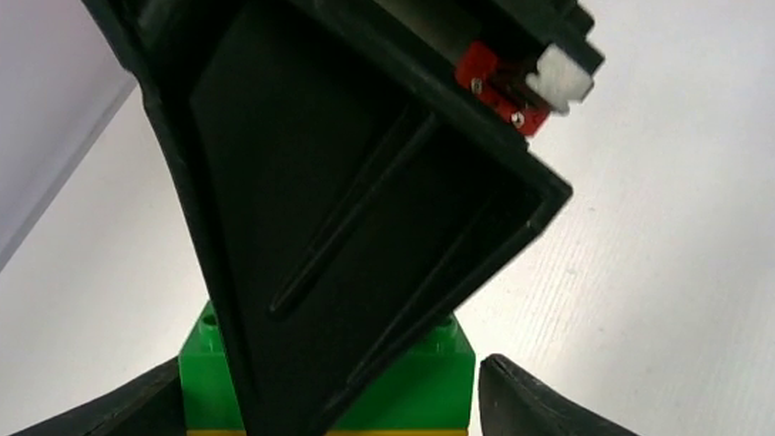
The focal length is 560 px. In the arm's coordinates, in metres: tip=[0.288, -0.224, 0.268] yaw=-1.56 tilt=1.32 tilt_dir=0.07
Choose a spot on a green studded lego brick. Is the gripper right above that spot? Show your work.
Green studded lego brick: at (412, 396)
Going straight down, the gripper lands at: (339, 365)
Error right in the image: about 0.023 m
Error up in the image: about -0.015 m
Image right, in the arm's axes = (cos(yaw), sin(yaw)) = (cos(-1.56), sin(-1.56)) = (0.011, -1.000)
Image up, in the arm's axes = (-sin(yaw), cos(yaw)) = (1.000, 0.011)
Move = error right * image right + error up * image up = 0.023 * (0.011, -1.000) + (-0.015) * (1.000, 0.011) = (-0.015, -0.023) m
Goal = tip + move = (0.288, -0.224) + (-0.015, -0.023) = (0.273, -0.247) m
Length of the move = sqrt((-0.015)^2 + (-0.023)^2) = 0.027 m
Lined up (within 0.02 m)? 0.027 >= 0.02, so no
